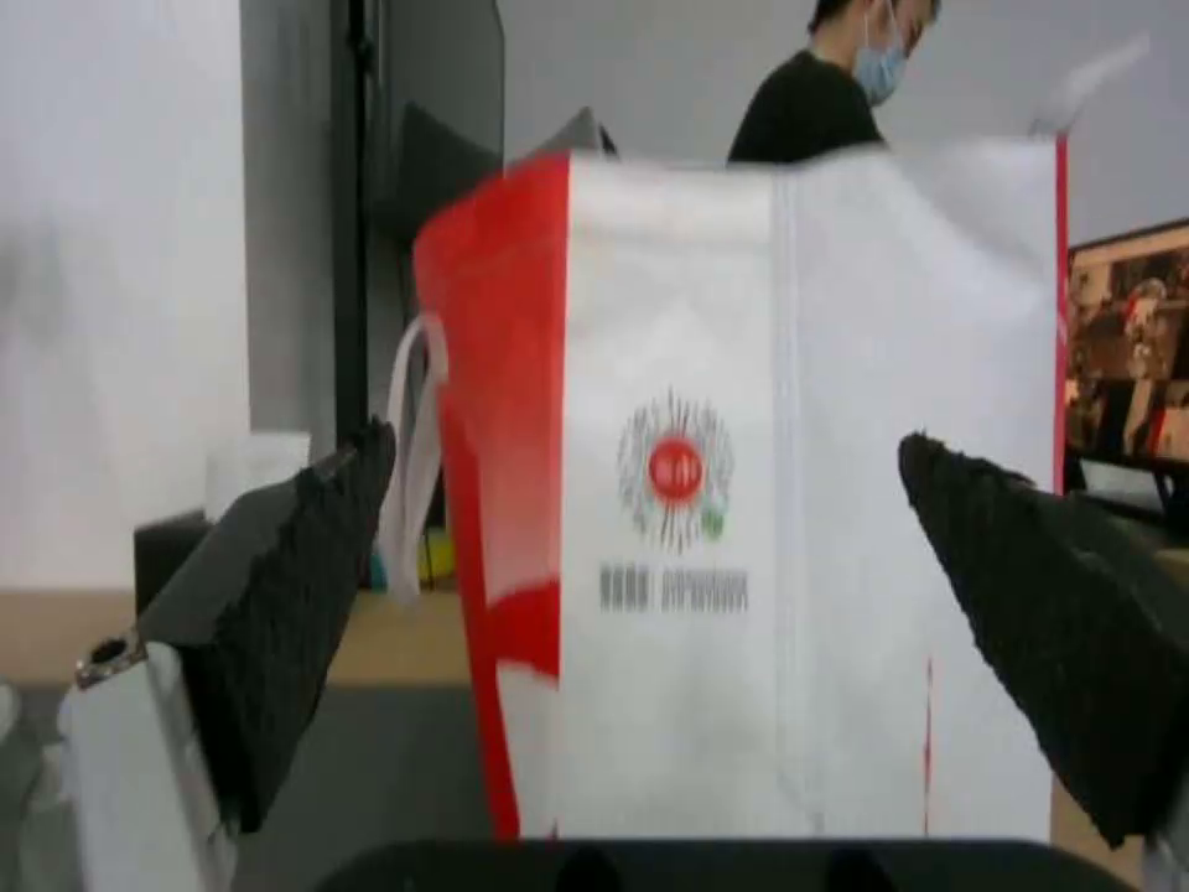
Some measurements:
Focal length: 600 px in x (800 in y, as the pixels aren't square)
[request] Can the hand, opened 4 cm, get around the small round red logo? Write 1 for yes and 0 for no.
[reply] 1
